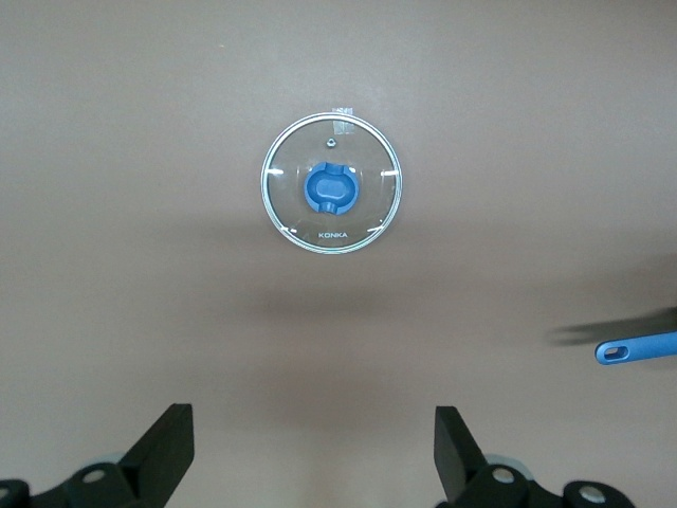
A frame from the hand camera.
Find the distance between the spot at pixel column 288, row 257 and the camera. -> Roughly 52.6 cm from the viewpoint.
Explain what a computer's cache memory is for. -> It keeps frequently used data close to the processor so that it can be reached faster.
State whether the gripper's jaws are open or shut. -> The jaws are open.
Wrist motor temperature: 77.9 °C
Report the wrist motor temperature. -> 77.9 °C
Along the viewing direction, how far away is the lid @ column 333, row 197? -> I'd estimate 48.3 cm.
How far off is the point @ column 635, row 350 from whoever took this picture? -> I'd estimate 46.3 cm.
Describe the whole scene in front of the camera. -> A round, clear lid with a blue knob lies on a plain greyish-beige surface, and a blue handle with a hole in its end pokes in from the right. Two black gripper fingers are visible along the bottom edge, and soft shadows fall across the surface.
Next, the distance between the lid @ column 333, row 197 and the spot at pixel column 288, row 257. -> Roughly 10.2 cm.
